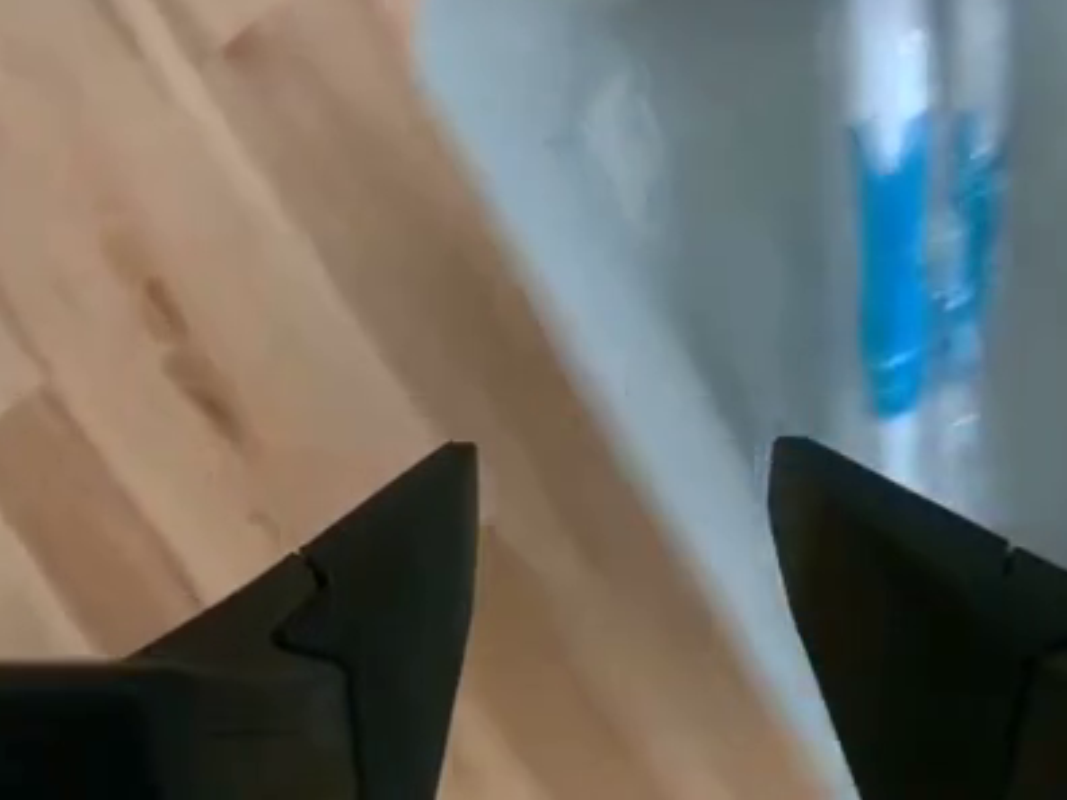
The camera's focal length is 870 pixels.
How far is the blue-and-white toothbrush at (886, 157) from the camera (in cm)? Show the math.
Actual size ~ 1.4 cm
Edges: (855, 157), (928, 157)
Size in pixels = 928 - 855 = 73 px
Distance from the camera = focal length * actual size / size in pixels = 870 * 1.4 / 73 = 16.7 cm
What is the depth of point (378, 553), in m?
0.073
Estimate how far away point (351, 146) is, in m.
0.226
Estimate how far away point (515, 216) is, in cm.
14.0
